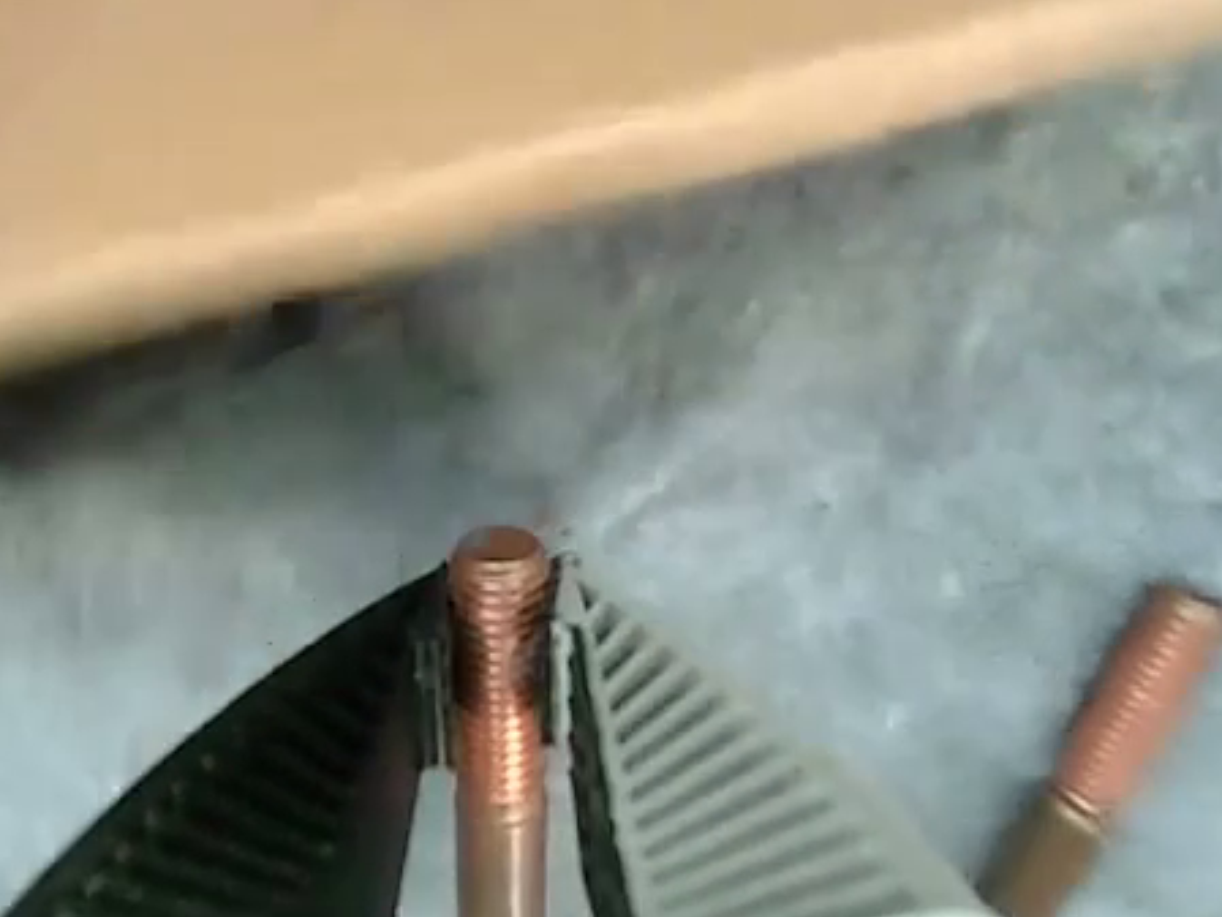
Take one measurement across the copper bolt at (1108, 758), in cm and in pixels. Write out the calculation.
True size: about 1.0 cm
Edges: (1069, 737), (1145, 779)
Size in pixels = sqrt((1145 - 1069)^2 + (779 - 737)^2) = 87 px
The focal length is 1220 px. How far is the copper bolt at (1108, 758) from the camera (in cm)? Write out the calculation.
Distance from the camera = focal length * true size / size in pixels = 1220 * 1.0 / 87 = 14.0 cm
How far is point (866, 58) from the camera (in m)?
0.067
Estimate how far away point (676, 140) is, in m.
0.069
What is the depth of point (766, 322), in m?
0.123
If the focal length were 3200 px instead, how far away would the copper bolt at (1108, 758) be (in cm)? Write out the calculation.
Distance from the camera = focal length * true size / size in pixels = 3200 * 1.0 / 87 = 36.8 cm
